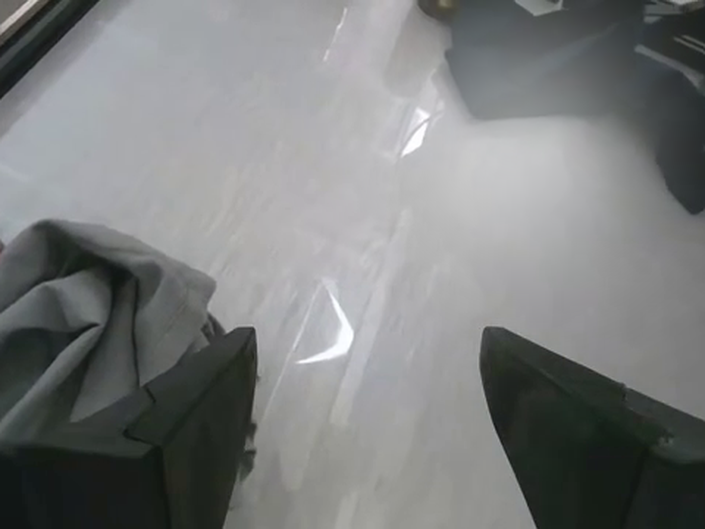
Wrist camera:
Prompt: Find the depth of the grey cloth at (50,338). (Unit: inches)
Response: Approximately 8.5 in.

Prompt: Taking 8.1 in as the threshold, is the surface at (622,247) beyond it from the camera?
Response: Yes.

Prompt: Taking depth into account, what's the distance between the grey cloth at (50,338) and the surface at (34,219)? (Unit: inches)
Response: Approximately 4.9 in.

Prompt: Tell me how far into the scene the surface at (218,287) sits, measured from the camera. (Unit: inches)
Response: Approximately 12.3 in.

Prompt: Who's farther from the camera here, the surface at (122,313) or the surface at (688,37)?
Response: The surface at (688,37).

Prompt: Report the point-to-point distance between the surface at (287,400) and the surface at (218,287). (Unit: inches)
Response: Approximately 3.4 in.

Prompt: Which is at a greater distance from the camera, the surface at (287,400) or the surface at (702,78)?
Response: The surface at (702,78).

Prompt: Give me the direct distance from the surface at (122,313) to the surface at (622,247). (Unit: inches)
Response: Approximately 15.5 in.

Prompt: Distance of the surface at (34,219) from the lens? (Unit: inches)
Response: Approximately 11.7 in.

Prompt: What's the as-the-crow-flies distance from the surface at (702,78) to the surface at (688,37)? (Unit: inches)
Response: Approximately 1.9 in.

